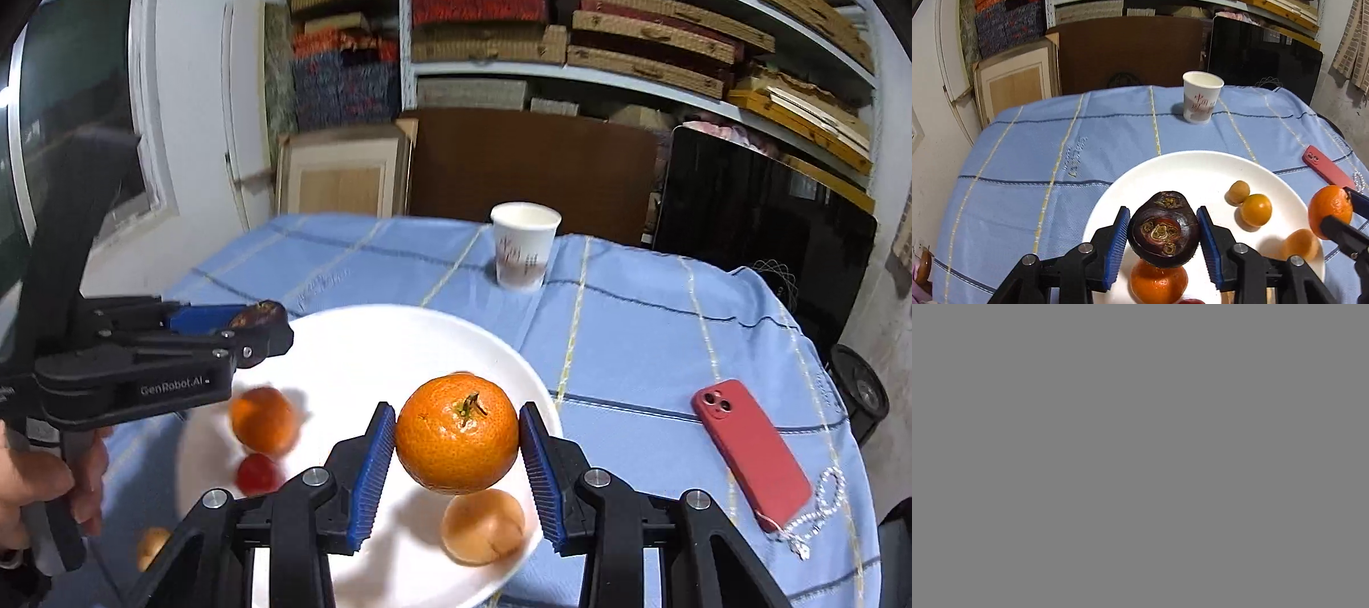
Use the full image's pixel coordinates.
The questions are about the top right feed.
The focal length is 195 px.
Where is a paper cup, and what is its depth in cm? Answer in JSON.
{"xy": [1202, 97], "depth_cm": 30.9}
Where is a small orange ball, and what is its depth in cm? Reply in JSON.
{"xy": [1256, 210], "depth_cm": 18.8}
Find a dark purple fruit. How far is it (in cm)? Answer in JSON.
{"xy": [1164, 233], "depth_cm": 9.9}
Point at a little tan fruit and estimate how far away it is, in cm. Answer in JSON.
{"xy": [1237, 192], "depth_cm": 21.4}
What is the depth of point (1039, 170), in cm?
25.4
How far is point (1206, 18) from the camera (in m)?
0.920
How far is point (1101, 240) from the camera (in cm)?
8.5
